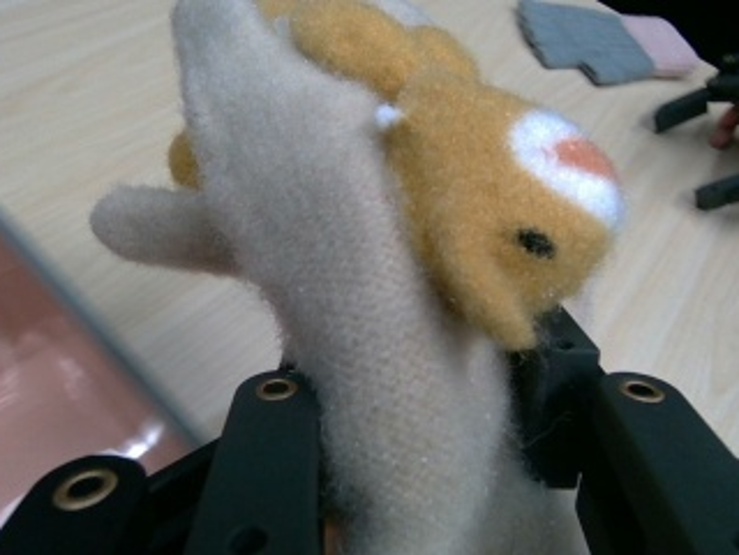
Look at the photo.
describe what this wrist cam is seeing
A black gripper holds a fuzzy beige knit item with a tan plush animal face on it, above a light wood-grain table with a grey and pink fabric piece in the background.
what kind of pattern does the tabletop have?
light wood grain
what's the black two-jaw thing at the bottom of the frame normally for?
gripping and picking up objects
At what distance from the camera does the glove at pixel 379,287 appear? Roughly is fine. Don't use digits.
seven centimetres
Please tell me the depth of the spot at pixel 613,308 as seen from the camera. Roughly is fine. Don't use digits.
thirty centimetres
